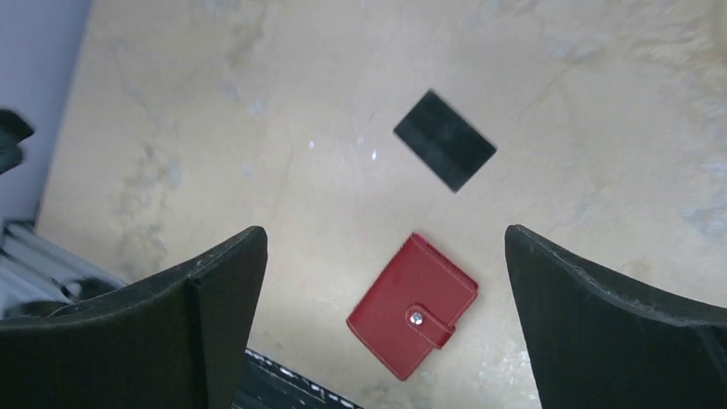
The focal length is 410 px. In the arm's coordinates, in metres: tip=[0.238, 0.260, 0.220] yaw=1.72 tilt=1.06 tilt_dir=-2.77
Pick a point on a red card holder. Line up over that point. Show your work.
Red card holder: at (421, 295)
Where the gripper would land: (476, 237)
Error right in the image ≈ -0.046 m
Error up in the image ≈ -0.049 m
Image right, in the arm's axes = (cos(yaw), sin(yaw)) = (cos(1.72), sin(1.72)) = (-0.149, 0.989)
Image up, in the arm's axes = (-sin(yaw), cos(yaw)) = (-0.989, -0.149)
Move = error right × image right + error up × image up = -0.046 × (-0.149, 0.989) + (-0.049) × (-0.989, -0.149) = (0.055, -0.038) m
Target = tip + move = (0.238, 0.260) + (0.055, -0.038) = (0.293, 0.222) m
Length of the move = √(0.055² + (-0.038)²) = 0.067 m
Lined up before moving (within 0.02 m)? 0.067 ≥ 0.02, so no
